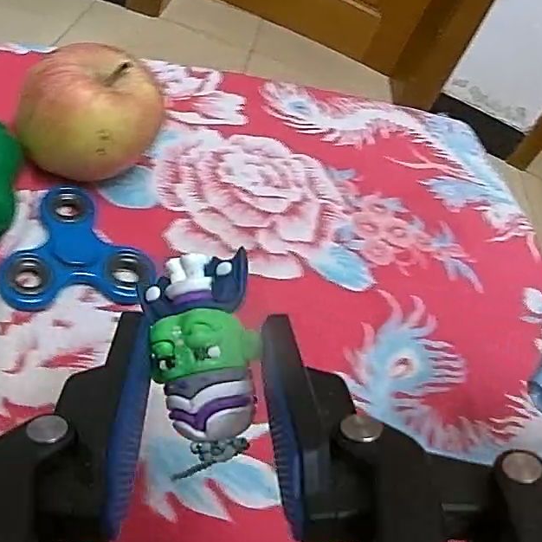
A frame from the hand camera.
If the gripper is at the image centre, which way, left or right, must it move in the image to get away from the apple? Right
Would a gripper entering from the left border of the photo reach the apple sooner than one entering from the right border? Yes
